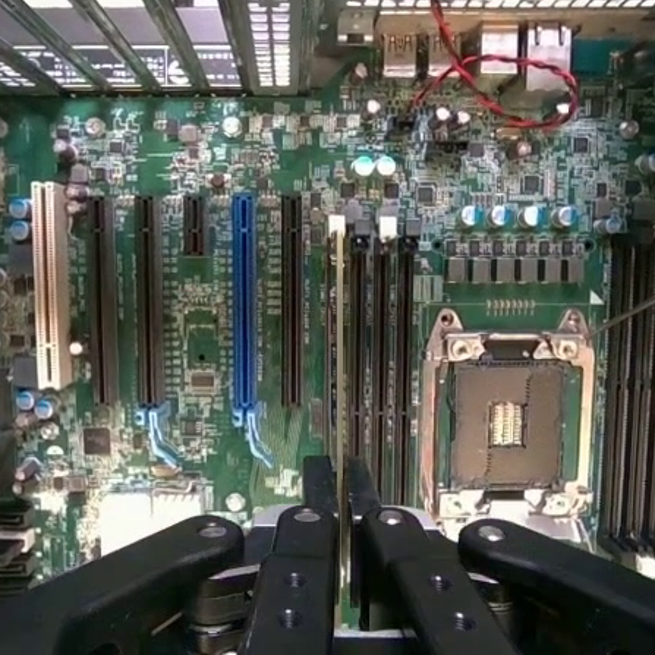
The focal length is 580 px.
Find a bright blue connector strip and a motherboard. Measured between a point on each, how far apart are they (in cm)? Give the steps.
Bright blue connector strip: pixel (246, 413), depth ≈ 24.0 cm
Motherboard: pixel (239, 287), depth ≈ 24.1 cm
Offset across the image ≈ 5.3 cm
Depth offset = 24.1 - 24.0 = 0.1 cm
Total distance = sqrt(offset across the image^2 + depth offset^2) = sqrt(5.3^2 + 0.1^2) = 5.3 cm
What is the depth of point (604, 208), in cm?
24.6
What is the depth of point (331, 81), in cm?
24.3
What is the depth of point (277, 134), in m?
0.245
